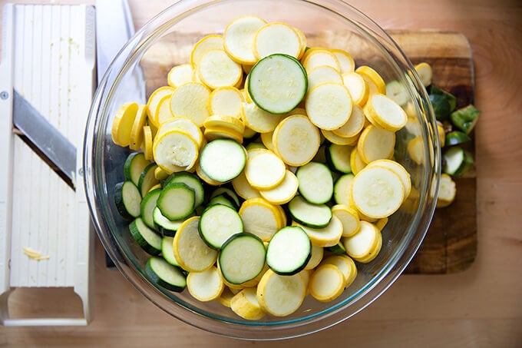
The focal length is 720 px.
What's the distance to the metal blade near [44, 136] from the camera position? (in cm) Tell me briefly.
The metal blade near [44, 136] appears at a camera distance of 68.7 cm.
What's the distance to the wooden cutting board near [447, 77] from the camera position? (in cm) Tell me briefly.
The wooden cutting board near [447, 77] appears at a camera distance of 72.1 cm.
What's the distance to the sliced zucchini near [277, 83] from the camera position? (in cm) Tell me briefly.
The sliced zucchini near [277, 83] appears at a camera distance of 57.8 cm.
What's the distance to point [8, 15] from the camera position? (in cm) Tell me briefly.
Point [8, 15] appears at a camera distance of 68.7 cm.
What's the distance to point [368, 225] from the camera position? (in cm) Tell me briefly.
Point [368, 225] appears at a camera distance of 60.6 cm.
